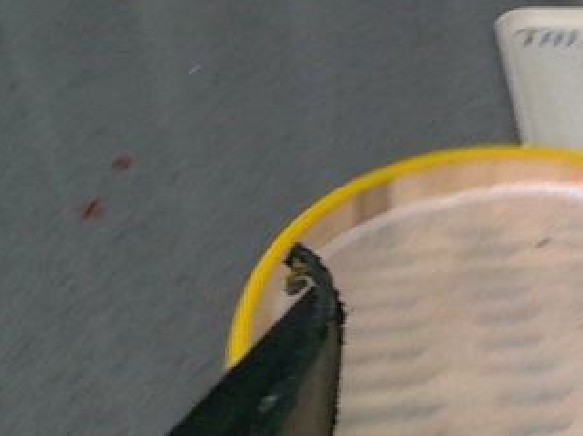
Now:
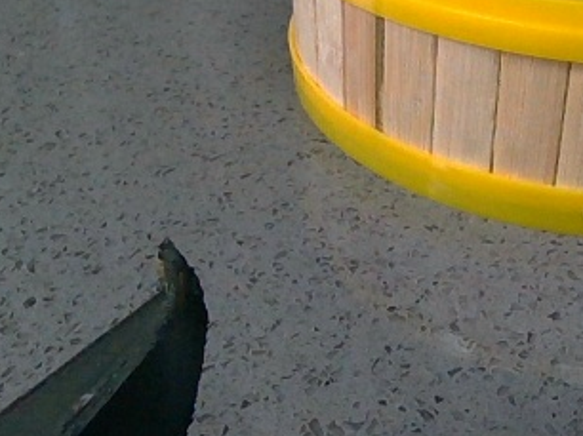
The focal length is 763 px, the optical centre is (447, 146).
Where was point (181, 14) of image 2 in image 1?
[145, 365]
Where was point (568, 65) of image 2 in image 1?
out of view
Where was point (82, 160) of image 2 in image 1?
out of view
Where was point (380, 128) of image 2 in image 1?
out of view
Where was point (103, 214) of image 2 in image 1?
out of view
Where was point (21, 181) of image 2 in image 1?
out of view
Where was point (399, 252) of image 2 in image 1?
out of view
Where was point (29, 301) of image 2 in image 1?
out of view
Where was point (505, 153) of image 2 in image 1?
out of view
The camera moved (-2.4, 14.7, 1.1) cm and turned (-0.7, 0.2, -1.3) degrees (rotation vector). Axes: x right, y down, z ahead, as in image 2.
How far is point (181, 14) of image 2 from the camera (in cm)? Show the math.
In image 1: (145, 365)
Lens distortion: small
Corrected for the turn = (145, 365) rotated by (0.7, -0.2, 1.3) degrees = (138, 348)
Disparity in y = 348 - 14 = 334 px
Pixels from centre = 348 - 146 = 202 px
Depth = (focal length * move down - pixels from centre * move ahead) / disparity = (763 * 14.7 - 202 * 1.1) / 334 = (11216.1 - 222.2) / 334 = 10993.9 / 334 = 32.9 cm
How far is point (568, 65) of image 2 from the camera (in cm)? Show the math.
In image 1: out of view, so can't triangulate
Depth by eye ~ 18.5 cm
